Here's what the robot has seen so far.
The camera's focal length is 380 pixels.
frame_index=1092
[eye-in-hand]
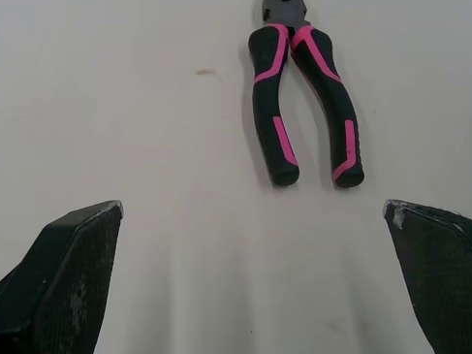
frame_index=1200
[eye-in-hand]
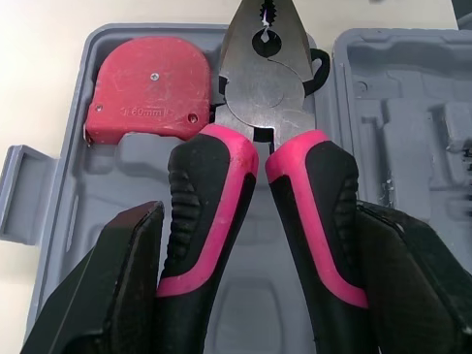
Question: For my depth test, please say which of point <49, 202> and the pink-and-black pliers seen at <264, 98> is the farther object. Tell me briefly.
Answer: Point <49, 202>, by depth.

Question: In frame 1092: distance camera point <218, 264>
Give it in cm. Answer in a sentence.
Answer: It's about 16.0 cm away.

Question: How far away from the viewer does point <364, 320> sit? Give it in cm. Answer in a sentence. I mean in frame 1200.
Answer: Its depth is about 8.0 cm.

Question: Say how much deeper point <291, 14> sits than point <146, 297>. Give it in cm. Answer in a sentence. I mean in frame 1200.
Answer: My estimate is 4.5 cm.

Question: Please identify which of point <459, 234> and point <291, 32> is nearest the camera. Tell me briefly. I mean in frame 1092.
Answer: Point <459, 234>, by the look of it.

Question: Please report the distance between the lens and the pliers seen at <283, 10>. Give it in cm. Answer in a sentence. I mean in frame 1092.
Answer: It's about 22.2 cm away.

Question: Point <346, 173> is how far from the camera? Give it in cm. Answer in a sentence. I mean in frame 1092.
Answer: The depth is 17.7 cm.

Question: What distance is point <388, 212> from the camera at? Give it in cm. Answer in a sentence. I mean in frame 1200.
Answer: It's roughly 8.3 cm from the lens.

